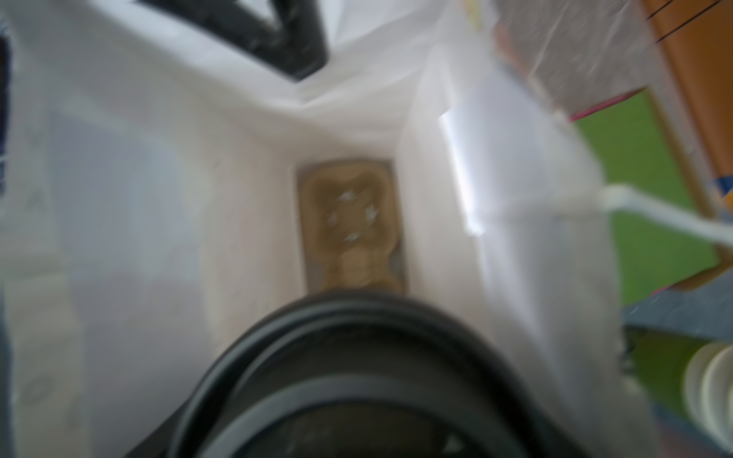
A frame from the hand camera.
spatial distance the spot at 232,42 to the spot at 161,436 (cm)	10.2
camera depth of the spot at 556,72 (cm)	35.6
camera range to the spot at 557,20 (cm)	36.0
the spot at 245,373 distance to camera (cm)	6.8
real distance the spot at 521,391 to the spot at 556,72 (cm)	44.0
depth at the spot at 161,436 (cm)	6.3
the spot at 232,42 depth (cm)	7.8
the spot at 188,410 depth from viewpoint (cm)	6.5
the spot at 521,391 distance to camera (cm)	6.5
